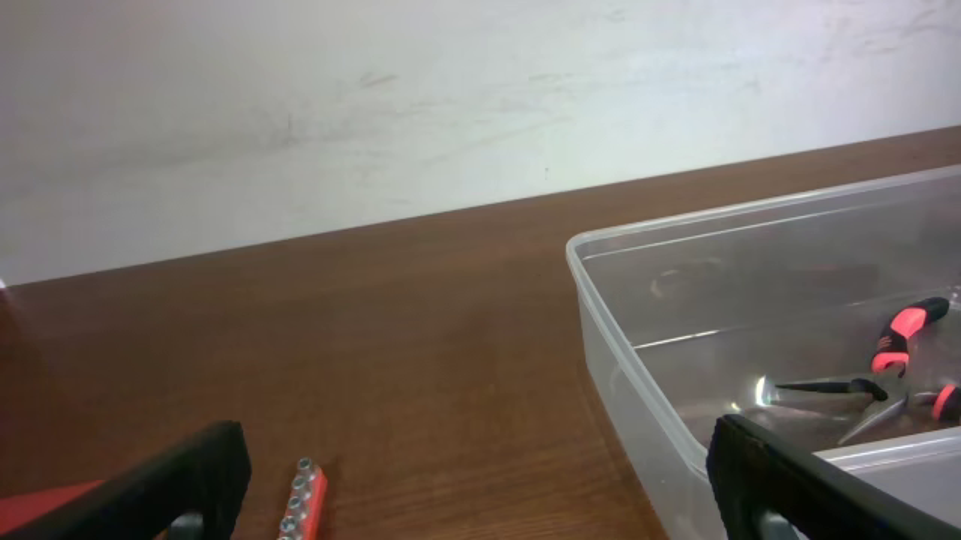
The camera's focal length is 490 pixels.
Say whether the pliers at pixel [879, 384] is left of the gripper. Write 1 for yes and 0 for no. 0
Is the pliers at pixel [879, 384] still farther away than 36 centimetres along the line the tool tip is pointing? Write 1 for yes and 0 for no. 0
